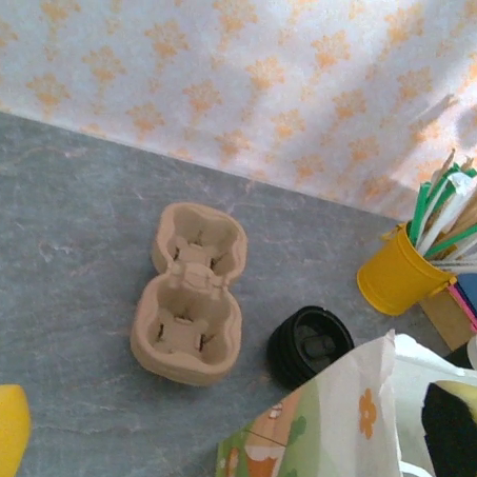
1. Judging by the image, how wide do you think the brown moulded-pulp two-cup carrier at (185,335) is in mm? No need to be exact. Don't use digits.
ninety-eight millimetres
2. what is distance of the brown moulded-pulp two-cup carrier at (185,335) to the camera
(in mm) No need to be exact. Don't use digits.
four hundred forty-five millimetres
